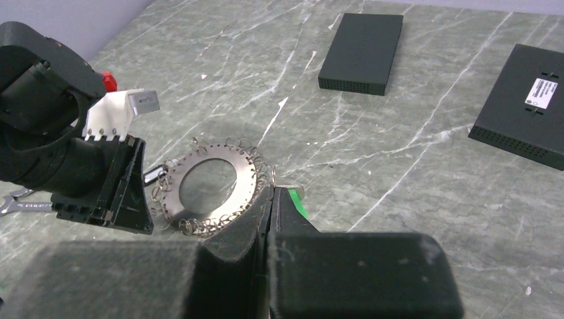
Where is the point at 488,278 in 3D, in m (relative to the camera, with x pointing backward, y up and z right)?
(-0.279, -0.117, 0.197)

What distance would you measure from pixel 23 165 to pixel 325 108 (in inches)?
13.63

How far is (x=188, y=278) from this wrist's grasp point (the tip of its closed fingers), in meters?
0.118

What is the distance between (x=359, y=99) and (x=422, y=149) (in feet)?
0.386

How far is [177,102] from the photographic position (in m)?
0.510

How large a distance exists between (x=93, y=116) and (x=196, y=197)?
15.7 centimetres

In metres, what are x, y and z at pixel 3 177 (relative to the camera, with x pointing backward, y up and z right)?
(-0.227, -0.016, -0.225)

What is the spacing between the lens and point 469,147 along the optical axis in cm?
35.4

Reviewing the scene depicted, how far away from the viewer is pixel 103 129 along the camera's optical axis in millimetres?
309

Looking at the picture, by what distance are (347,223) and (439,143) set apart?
159 millimetres

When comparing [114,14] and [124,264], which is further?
[114,14]

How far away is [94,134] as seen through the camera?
0.313m

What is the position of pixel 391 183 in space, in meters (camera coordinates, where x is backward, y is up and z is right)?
(-0.350, -0.030, 0.127)

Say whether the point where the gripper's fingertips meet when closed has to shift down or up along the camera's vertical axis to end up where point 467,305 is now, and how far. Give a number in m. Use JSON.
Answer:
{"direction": "down", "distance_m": 0.121}

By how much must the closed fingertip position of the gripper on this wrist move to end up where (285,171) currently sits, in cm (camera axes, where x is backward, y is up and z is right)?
(-24.1, 0.1, 0.4)

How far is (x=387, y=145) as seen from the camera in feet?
1.240

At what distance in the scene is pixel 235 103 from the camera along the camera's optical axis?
1.568 feet

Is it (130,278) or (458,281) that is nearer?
(130,278)

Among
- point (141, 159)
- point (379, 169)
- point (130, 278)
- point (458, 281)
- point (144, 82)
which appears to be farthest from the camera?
point (144, 82)

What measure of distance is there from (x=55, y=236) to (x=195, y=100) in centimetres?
29.1

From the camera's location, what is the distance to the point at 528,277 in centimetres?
27.3

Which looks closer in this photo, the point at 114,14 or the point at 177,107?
the point at 177,107

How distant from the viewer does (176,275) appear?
3.1 cm

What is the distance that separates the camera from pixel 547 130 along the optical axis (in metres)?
0.319

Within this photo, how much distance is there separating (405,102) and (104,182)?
38.4 centimetres

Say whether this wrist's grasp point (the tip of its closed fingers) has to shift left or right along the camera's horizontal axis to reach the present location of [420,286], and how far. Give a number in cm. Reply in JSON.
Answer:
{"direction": "right", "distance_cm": 2.0}

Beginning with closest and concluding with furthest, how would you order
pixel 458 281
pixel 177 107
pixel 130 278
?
pixel 130 278, pixel 458 281, pixel 177 107
